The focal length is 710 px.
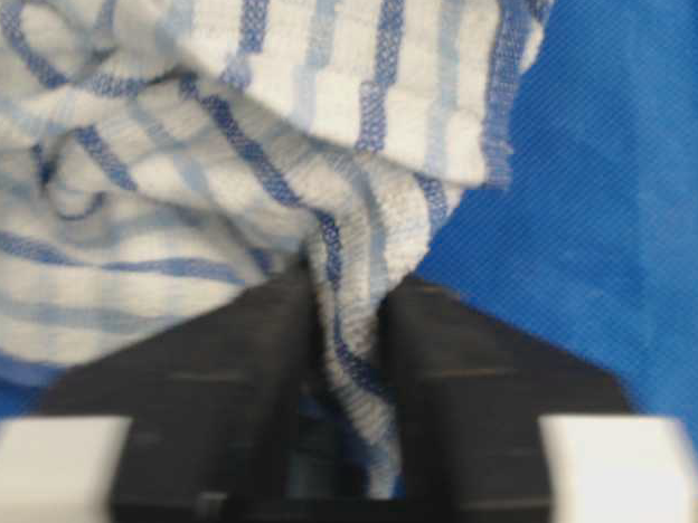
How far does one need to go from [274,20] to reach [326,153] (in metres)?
0.024

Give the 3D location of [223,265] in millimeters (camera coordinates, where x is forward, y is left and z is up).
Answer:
(141, 25, -1)

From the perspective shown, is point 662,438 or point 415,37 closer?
point 662,438

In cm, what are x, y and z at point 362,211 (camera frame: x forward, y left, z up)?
(12.9, -0.3, 0.9)

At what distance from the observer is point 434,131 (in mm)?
126

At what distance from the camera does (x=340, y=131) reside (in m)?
0.119

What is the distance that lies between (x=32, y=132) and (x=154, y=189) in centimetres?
2.4

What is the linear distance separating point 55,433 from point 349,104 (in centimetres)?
6.9

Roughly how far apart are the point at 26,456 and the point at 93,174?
0.195ft

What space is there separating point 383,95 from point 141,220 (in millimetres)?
54

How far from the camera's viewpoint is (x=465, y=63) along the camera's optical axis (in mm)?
133

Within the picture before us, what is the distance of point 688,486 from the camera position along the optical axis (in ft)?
0.284

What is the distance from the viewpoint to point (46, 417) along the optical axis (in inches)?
3.59

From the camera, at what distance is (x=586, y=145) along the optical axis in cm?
16.1

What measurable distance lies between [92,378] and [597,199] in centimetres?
11.5

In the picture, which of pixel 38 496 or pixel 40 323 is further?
pixel 40 323

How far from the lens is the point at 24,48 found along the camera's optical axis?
5.07 inches

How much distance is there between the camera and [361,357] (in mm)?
135

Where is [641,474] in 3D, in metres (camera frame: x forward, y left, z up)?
(0.088, -0.036, -0.026)

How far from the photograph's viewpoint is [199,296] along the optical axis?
0.138 metres
